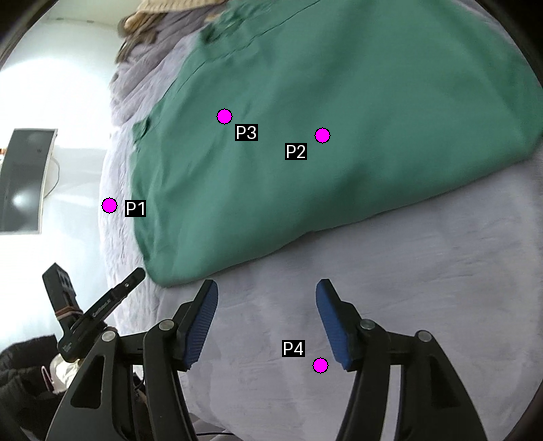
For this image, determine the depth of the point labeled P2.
5.4 in.
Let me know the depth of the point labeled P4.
6.5 in.
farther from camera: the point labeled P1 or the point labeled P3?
The point labeled P1.
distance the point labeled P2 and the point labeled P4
7.8 in.
